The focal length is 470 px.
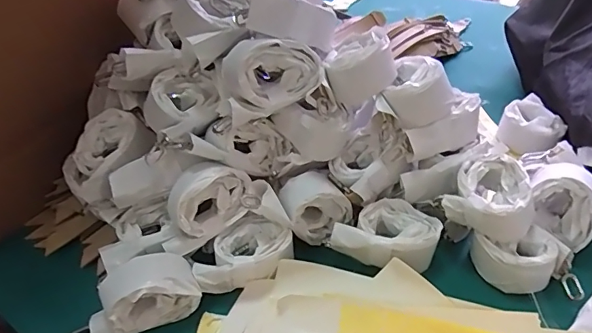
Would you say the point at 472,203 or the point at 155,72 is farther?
the point at 155,72

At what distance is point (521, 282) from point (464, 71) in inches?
22.06

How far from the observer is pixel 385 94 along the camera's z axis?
1.713 feet

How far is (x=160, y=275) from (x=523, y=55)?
70.7cm

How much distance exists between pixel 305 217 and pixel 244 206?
0.086m

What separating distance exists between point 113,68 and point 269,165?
0.696 ft

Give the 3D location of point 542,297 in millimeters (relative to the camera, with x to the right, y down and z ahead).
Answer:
(268, 142, 486)

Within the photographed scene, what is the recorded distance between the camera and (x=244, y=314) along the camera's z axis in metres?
0.497

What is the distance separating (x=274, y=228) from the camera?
0.535m

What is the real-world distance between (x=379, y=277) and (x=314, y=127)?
179mm

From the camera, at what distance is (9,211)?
0.626 m

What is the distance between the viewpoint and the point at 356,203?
0.554m

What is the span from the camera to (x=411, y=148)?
1.738ft

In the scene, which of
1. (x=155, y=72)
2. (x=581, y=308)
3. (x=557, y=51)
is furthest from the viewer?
(x=557, y=51)

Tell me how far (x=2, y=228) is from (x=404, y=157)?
1.727 feet

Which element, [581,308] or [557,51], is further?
[557,51]

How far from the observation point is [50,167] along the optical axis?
0.649 meters

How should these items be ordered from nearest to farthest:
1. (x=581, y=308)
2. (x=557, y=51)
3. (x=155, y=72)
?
(x=581, y=308) → (x=155, y=72) → (x=557, y=51)

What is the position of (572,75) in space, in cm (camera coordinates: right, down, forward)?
(40.7, -13.2, 68.5)

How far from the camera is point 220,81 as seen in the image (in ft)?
1.784

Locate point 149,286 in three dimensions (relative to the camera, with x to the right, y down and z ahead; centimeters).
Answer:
(-14.3, 11.8, 45.7)

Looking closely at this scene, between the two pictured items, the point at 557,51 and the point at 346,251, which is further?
the point at 557,51
